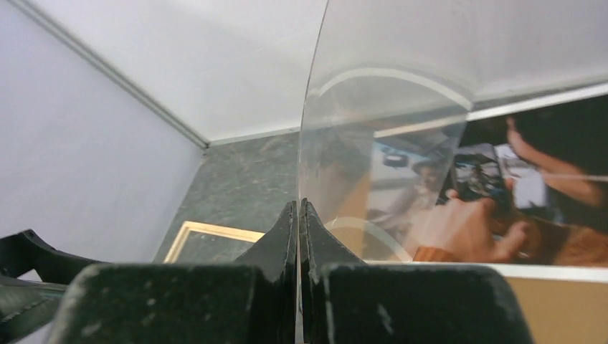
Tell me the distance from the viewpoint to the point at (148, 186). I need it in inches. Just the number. 38.4
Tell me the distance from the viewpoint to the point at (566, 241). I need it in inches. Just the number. 15.4
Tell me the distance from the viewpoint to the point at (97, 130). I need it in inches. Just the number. 34.3
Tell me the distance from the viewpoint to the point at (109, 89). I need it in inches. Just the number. 35.3
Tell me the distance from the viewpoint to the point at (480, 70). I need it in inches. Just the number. 21.7
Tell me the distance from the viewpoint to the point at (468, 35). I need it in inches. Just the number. 19.9
